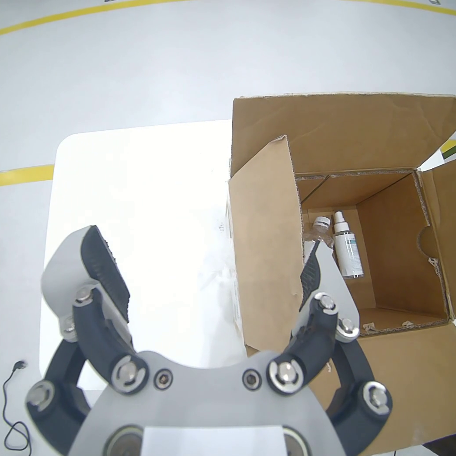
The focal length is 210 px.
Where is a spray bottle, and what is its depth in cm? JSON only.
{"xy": [347, 251], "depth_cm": 41.3}
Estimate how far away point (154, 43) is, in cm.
138.3
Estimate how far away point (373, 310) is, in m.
0.389
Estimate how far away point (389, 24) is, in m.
1.437
